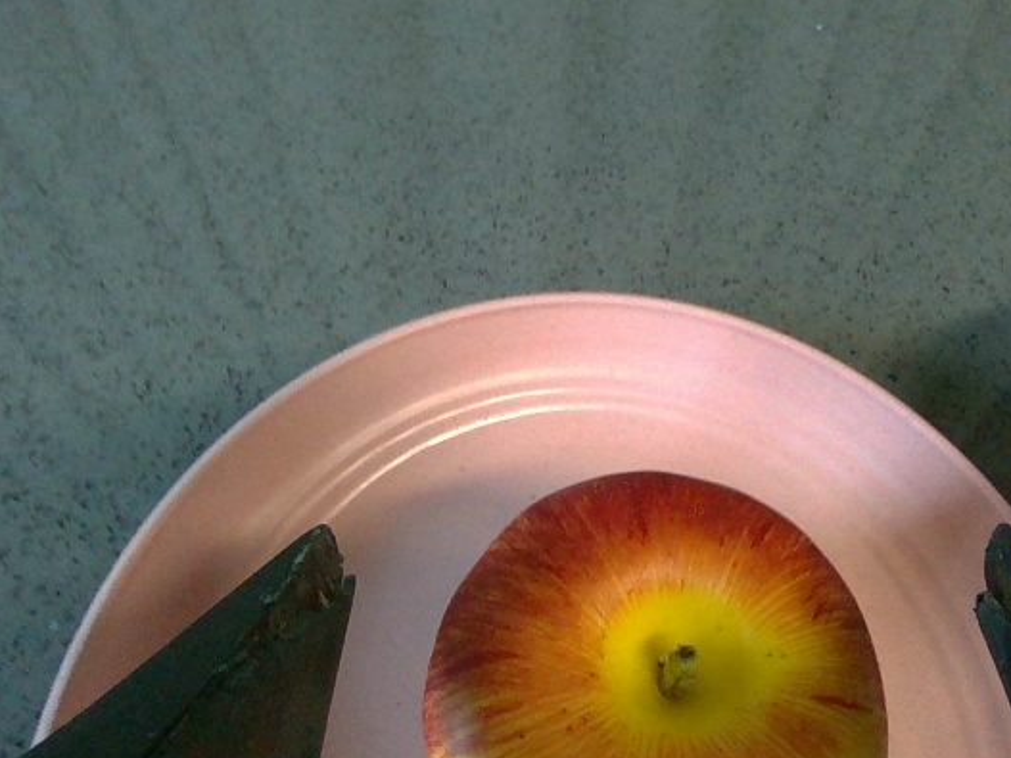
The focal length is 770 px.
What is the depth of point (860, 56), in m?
0.331
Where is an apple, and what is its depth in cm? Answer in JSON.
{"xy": [655, 657], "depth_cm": 10.4}
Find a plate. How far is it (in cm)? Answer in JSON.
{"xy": [413, 442], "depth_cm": 18.4}
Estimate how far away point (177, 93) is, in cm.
28.2
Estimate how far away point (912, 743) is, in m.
0.156
